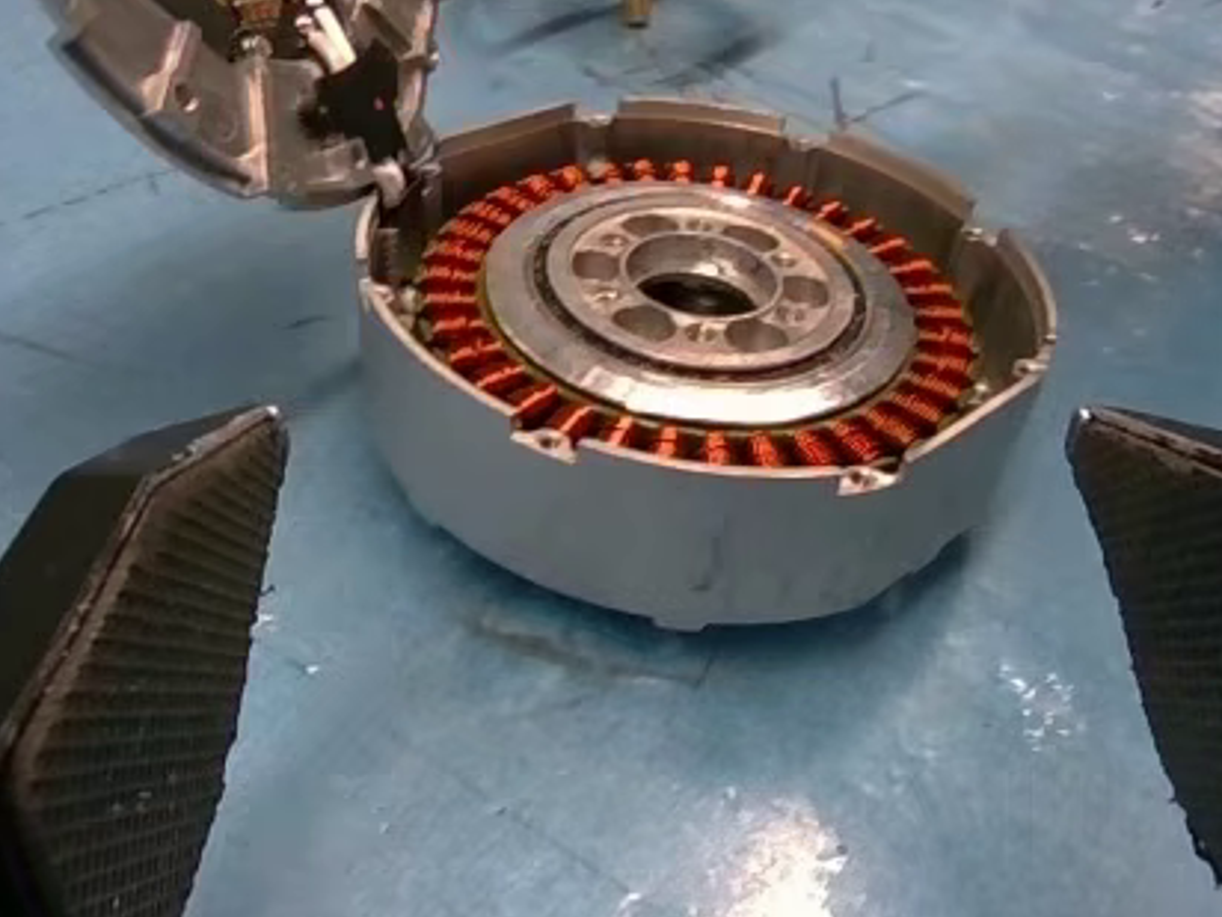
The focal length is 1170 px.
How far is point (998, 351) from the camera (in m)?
0.161
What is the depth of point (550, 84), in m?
0.273
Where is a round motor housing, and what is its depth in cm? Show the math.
Location: (704, 363)
Endpoints: (360, 282), (1010, 444)
Size in the image = √((1010 - 360)² + (444 - 282)²) = 670 px
Actual size ≈ 8.2 cm
Depth = focal length · actual size / size in the image = 1170 · 8.2 / 670 = 14.3 cm
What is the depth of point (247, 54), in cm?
14.7
